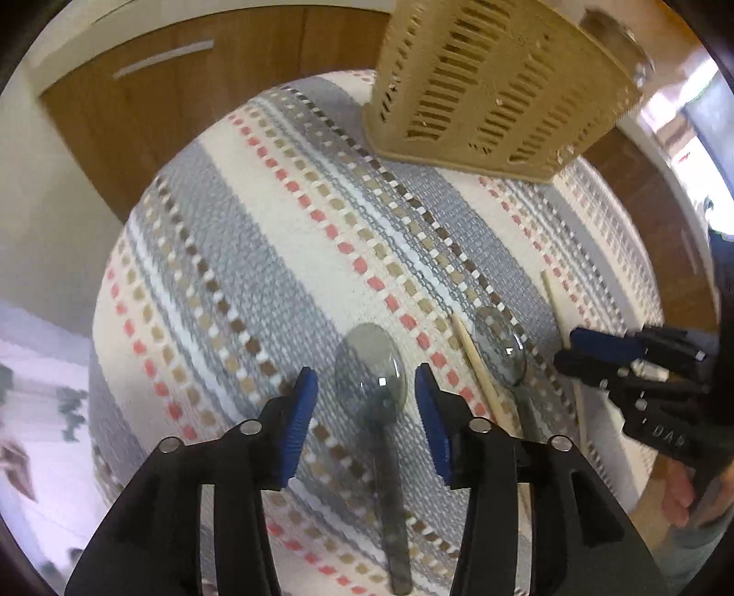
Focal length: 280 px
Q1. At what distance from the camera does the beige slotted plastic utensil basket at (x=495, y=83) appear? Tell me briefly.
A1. Roughly 11.0cm.

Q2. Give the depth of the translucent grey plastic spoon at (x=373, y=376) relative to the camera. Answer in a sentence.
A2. The depth is 13.6cm.

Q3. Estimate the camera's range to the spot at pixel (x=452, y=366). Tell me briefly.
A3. Roughly 14.5cm.

